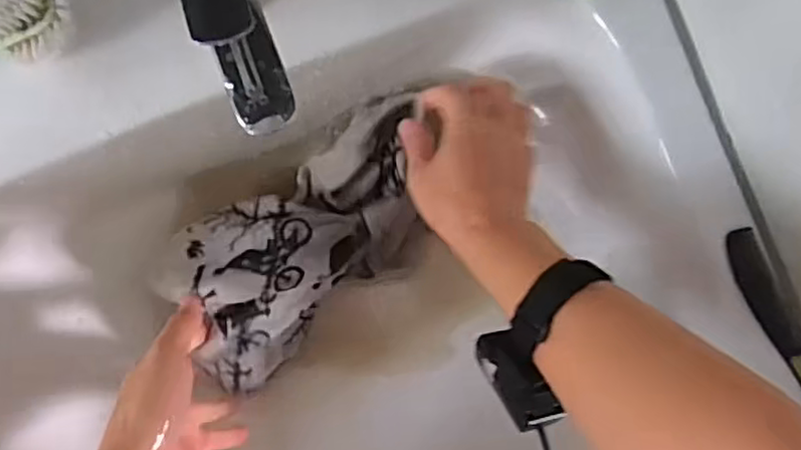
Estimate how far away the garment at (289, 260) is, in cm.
56.6
